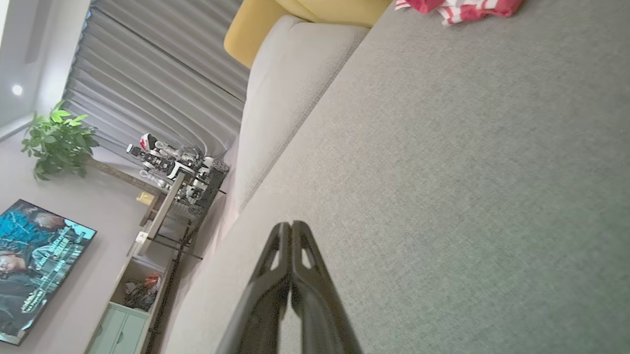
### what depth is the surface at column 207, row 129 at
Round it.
About 4.1 meters

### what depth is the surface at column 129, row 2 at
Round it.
About 3.3 meters

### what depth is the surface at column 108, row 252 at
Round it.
About 2.7 meters

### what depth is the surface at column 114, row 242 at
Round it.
About 2.9 meters

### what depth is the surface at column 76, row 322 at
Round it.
About 2.1 meters

